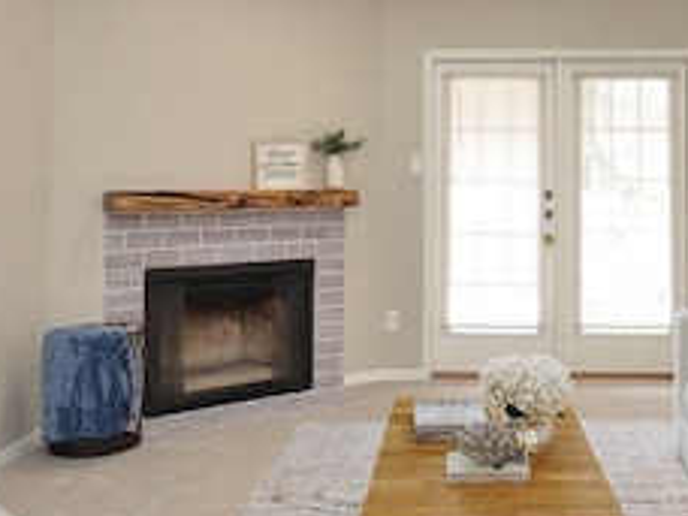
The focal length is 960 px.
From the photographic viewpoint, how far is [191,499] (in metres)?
3.96

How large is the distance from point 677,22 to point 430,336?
98.2 inches

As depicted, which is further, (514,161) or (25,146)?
(514,161)

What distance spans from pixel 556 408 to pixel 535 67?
11.3ft

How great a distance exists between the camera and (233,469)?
4317mm

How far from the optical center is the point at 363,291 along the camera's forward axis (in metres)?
5.97

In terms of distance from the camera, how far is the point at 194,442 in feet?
15.7

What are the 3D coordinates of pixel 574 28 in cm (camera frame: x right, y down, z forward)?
(144, -143, 575)

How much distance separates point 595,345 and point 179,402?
2526 mm

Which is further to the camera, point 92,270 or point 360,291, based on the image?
point 360,291

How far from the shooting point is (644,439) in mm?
4562

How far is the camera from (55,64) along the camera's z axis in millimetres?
4906

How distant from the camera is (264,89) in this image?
5.51 metres

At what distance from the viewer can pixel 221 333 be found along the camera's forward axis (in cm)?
560

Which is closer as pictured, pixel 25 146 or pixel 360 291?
pixel 25 146

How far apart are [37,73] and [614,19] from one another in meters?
3.32

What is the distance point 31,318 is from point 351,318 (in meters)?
1.89

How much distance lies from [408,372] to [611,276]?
1.40m

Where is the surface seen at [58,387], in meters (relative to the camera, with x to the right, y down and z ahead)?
(-1.25, 0.56, 4.56)

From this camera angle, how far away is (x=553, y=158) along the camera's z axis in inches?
231

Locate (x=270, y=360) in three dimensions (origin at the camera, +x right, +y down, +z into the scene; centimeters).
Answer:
(-40, 58, 577)
